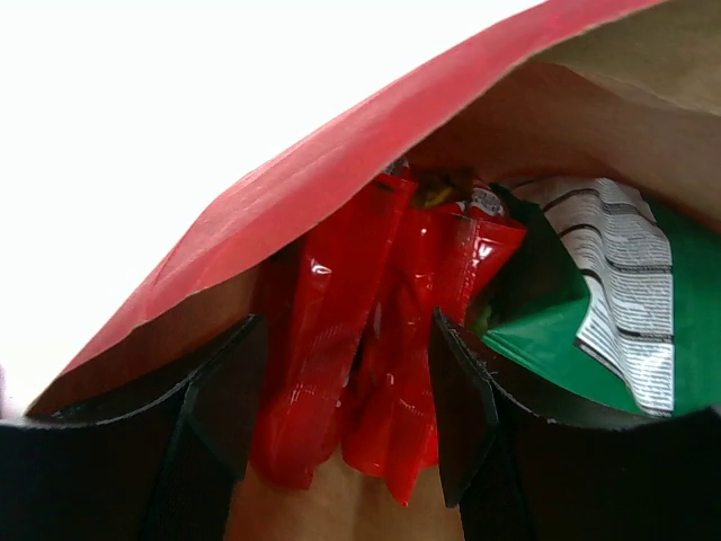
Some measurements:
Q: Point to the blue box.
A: not visible
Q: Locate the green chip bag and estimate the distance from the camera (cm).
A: (608, 326), 14.1 cm
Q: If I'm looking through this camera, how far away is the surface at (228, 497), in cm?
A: around 11.1 cm
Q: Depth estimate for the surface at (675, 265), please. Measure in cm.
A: around 16.6 cm
